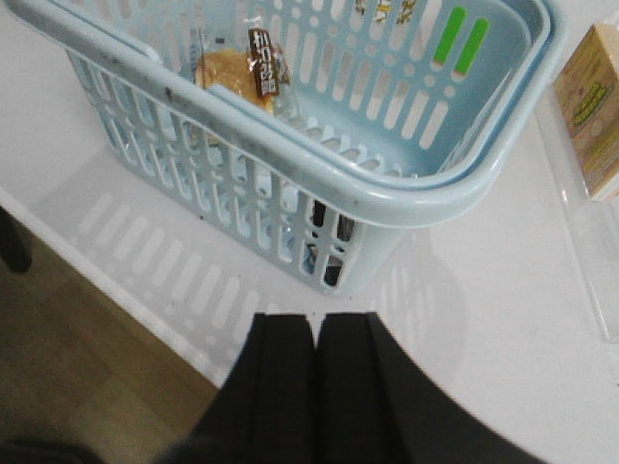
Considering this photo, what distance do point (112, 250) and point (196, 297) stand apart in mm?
80

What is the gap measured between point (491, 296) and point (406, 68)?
0.20 metres

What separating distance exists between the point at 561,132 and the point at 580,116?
2.8 cm

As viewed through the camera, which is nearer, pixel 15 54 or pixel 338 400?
pixel 338 400

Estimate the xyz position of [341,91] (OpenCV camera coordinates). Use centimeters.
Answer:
(3.1, -13.5, 46.7)

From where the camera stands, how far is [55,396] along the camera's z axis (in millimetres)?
1068

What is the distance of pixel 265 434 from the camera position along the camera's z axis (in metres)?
0.07

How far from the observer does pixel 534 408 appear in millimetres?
367

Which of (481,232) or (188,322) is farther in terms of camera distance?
(481,232)

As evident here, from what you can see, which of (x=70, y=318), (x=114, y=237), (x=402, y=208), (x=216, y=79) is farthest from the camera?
(x=70, y=318)

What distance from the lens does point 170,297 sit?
37.9 cm

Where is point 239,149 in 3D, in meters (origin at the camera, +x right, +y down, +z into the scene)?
(-0.034, -0.041, 0.240)

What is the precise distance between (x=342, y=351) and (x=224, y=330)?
0.28 m

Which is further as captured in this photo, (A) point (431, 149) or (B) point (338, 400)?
(A) point (431, 149)

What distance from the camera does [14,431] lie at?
1.02 meters

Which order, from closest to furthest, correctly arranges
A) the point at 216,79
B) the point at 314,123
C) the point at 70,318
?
the point at 216,79
the point at 314,123
the point at 70,318

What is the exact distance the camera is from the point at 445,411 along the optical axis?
7.6cm

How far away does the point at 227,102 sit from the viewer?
23.6 cm

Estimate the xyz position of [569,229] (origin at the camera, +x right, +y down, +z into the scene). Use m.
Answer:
(0.240, -0.003, 0.459)

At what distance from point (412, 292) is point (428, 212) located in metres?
0.19

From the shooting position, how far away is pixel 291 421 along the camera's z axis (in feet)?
0.25

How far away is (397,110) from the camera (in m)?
0.45

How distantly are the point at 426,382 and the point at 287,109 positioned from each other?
1.402ft
